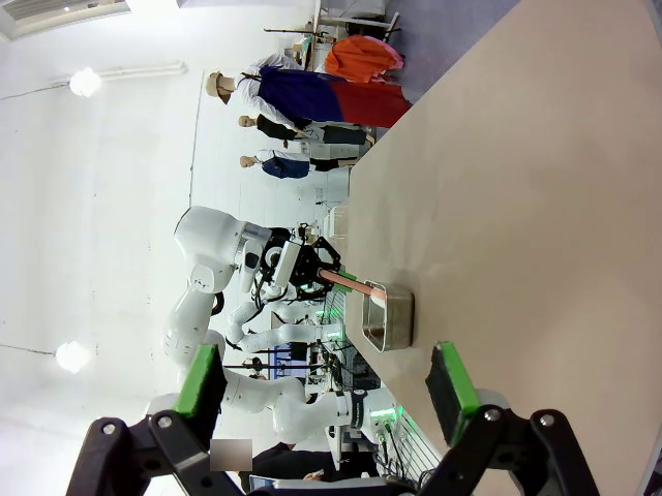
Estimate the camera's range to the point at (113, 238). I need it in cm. Approx. 406.0 centimetres
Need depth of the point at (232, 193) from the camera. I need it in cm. Approx. 456.5 centimetres
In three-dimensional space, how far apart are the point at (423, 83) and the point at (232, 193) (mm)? Approx. 2774 millimetres
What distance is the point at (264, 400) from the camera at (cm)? Approx. 107.1 centimetres
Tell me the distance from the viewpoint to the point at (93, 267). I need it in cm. Approx. 397.0 centimetres
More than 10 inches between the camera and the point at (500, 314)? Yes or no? Yes
